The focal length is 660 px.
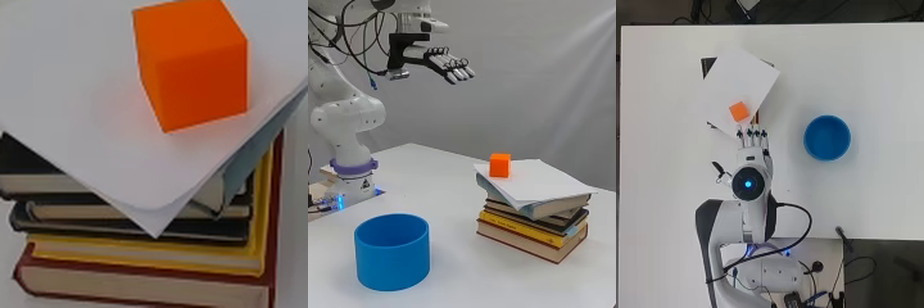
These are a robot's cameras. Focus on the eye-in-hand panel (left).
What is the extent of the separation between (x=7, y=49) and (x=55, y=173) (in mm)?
86

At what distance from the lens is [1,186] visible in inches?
16.71

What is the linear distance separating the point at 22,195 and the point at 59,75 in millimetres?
82

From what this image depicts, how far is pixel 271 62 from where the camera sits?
1.284 ft

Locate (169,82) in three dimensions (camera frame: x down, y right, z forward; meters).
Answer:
(-0.037, 0.008, 0.337)

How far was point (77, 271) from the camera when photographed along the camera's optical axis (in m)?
0.465

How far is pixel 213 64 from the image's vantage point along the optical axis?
33.6 cm

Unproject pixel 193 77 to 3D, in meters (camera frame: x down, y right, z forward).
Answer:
(-0.039, 0.020, 0.339)

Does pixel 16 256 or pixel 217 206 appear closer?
pixel 217 206

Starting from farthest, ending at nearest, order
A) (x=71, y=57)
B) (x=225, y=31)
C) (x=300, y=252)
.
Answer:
(x=300, y=252)
(x=71, y=57)
(x=225, y=31)

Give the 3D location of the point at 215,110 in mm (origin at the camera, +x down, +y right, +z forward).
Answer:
(-24, 33, 357)

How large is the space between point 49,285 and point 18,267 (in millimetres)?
26

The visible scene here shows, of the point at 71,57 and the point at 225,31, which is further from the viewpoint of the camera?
the point at 71,57

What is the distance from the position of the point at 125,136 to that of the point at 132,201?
0.046 m

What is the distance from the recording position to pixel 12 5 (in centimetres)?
45.9

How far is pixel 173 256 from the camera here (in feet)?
1.453

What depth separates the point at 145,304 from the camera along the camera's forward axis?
483mm

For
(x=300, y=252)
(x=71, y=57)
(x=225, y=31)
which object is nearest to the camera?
(x=225, y=31)

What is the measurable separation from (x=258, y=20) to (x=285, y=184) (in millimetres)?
174

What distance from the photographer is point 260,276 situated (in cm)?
44.6

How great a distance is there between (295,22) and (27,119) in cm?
17.8

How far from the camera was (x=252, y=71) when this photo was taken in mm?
388

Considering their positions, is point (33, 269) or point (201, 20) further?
point (33, 269)
